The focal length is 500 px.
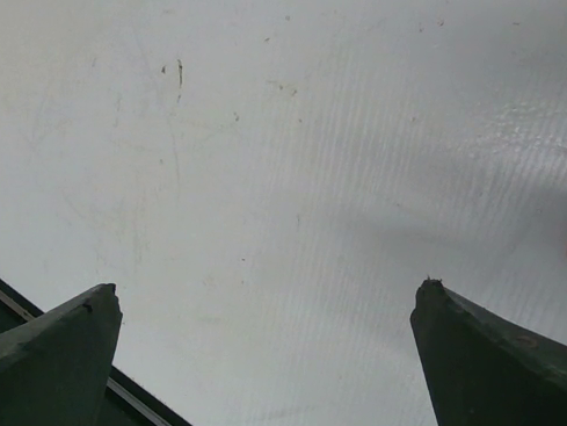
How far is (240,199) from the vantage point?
303mm

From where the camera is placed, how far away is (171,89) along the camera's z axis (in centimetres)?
33.0

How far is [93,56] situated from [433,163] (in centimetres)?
27.1

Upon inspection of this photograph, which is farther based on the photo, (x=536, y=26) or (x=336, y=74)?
(x=336, y=74)

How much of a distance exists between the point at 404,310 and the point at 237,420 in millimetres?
145

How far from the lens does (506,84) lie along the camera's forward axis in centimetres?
21.4

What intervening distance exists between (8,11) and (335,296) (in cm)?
39.1

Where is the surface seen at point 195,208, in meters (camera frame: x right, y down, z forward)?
(-0.058, -0.003, 0.326)

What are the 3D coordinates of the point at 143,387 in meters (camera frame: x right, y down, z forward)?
(-0.108, 0.133, 0.375)

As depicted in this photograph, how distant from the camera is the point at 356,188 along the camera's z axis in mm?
258

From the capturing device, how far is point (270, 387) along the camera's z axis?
11.83 inches

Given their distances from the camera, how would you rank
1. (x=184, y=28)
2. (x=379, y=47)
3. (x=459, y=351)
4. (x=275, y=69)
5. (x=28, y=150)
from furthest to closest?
1. (x=28, y=150)
2. (x=184, y=28)
3. (x=275, y=69)
4. (x=379, y=47)
5. (x=459, y=351)

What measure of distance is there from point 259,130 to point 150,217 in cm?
11.4

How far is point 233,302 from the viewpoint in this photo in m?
0.313

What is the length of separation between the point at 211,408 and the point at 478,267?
204mm

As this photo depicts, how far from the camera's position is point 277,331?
0.295m

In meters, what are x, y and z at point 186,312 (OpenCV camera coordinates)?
(-0.067, 0.068, 0.339)

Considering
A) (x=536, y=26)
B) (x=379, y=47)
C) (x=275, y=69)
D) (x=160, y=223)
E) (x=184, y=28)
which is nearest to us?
(x=536, y=26)

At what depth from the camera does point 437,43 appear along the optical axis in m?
0.229

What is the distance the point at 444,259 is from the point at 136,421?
284 mm

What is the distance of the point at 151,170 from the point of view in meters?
0.348

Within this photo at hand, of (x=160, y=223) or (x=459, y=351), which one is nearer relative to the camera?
(x=459, y=351)
